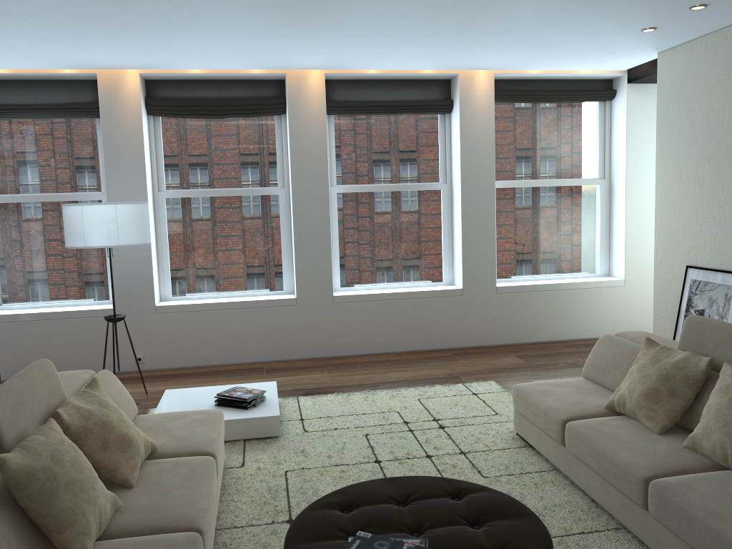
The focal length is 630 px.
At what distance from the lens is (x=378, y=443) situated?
431cm

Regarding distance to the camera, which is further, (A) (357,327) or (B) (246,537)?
(A) (357,327)

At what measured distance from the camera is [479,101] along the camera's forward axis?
22.5 ft

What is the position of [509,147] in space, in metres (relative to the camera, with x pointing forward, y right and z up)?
(7.36, 1.66, 1.47)

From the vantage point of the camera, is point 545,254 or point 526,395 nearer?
point 526,395

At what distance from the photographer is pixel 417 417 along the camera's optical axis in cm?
478

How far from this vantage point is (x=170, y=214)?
6773 mm

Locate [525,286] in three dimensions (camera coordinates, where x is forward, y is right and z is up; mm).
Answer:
(7173, 1808, -133)

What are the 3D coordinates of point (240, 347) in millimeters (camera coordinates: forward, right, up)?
(6709, -1328, -775)

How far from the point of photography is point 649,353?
3.69 m

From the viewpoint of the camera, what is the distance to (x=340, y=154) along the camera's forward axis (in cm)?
704

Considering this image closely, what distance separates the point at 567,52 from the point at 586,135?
1759 millimetres

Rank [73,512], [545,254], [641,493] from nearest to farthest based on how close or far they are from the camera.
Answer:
[73,512] < [641,493] < [545,254]

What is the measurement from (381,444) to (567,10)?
11.1ft

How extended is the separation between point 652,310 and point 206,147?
5.43 metres

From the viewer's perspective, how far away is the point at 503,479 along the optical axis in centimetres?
371

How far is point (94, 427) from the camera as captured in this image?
9.57 ft

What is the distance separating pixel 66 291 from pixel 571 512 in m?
5.52

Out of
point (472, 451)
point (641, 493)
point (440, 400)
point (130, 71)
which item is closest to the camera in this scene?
point (641, 493)

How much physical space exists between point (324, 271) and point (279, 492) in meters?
3.40

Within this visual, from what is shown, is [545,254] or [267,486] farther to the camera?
[545,254]

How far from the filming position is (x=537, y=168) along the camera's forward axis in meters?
7.44

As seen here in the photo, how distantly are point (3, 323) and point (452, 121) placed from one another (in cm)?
514
